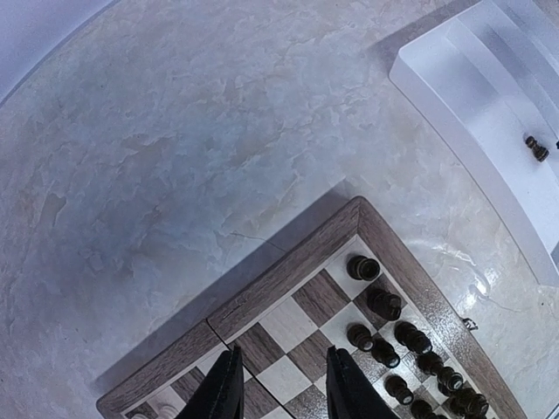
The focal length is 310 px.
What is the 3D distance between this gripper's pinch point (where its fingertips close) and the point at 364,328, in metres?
0.116

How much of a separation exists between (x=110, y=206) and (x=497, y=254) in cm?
35.0

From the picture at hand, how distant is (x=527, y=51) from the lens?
0.259m

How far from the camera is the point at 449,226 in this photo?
23.5 centimetres

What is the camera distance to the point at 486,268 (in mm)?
228

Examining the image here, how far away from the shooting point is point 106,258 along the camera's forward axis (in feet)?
0.785

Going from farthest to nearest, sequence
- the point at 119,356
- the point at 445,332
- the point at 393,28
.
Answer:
the point at 393,28
the point at 119,356
the point at 445,332

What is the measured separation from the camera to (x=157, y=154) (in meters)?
0.251

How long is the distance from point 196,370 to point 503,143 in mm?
337

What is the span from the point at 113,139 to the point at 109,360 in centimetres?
20.4

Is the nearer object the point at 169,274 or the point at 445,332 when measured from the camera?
the point at 445,332

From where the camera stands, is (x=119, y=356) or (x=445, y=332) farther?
(x=119, y=356)

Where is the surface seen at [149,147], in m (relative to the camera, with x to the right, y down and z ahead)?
(-0.115, -0.056, 0.253)

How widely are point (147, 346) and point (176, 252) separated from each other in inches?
3.44

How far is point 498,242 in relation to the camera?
0.759ft

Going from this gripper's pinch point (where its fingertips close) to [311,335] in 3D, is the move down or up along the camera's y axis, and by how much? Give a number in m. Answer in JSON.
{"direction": "down", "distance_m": 0.036}

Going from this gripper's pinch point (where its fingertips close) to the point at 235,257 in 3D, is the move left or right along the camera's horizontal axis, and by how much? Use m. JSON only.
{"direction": "left", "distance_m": 0.036}

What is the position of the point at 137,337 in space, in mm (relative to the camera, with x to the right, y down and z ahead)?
(-122, 108, 229)

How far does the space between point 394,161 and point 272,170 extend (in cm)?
10.2

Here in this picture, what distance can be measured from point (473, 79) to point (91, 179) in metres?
0.388

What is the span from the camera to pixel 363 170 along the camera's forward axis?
9.60 inches

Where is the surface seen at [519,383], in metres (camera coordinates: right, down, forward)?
(0.239, 0.174, 0.209)

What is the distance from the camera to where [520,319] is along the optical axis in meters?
0.219

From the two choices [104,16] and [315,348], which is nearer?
[315,348]

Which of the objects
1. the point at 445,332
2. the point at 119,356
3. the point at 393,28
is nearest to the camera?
the point at 445,332

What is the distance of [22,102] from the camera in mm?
269

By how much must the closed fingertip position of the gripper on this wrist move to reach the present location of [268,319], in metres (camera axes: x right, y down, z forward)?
(-0.009, 0.024, 0.110)
